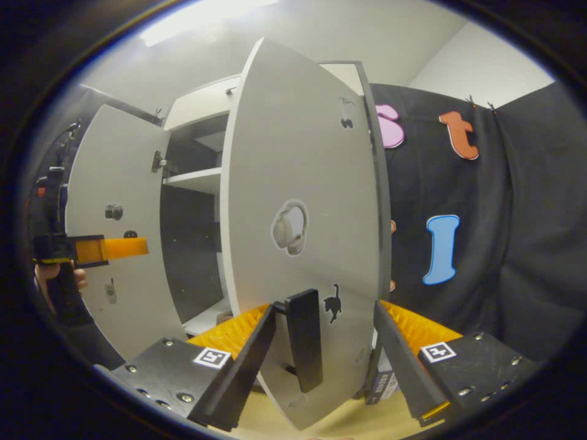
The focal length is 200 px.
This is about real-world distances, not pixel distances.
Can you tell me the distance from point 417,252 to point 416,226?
10.3cm

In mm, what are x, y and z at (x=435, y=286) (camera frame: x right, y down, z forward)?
(510, 280, 545)

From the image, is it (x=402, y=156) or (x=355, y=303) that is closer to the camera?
(x=355, y=303)

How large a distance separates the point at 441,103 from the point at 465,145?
0.265m

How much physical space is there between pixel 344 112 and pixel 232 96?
0.289 metres

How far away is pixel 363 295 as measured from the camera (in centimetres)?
25.0

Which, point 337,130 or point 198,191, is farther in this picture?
point 198,191

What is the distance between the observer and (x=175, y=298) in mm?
412

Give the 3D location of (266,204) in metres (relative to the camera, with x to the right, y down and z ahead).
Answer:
(-0.022, -0.014, 0.156)

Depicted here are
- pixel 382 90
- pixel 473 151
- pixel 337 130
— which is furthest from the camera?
pixel 382 90

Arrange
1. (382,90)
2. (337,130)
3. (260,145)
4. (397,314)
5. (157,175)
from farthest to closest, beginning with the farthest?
1. (382,90)
2. (157,175)
3. (337,130)
4. (260,145)
5. (397,314)

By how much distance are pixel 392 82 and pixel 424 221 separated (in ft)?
6.564

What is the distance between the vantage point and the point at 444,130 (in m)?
0.539

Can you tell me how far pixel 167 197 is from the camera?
1.426ft

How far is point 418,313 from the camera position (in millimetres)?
559

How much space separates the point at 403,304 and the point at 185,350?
0.731 metres

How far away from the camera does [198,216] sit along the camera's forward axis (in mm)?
576

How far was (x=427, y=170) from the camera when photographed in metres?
0.558

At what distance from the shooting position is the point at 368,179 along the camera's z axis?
0.275 meters

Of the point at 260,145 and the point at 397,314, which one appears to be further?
the point at 260,145

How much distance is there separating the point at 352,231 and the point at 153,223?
1.408 ft

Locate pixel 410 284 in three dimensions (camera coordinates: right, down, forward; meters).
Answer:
(0.405, 0.258, 0.569)

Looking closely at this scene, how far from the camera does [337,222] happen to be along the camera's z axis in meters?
0.218
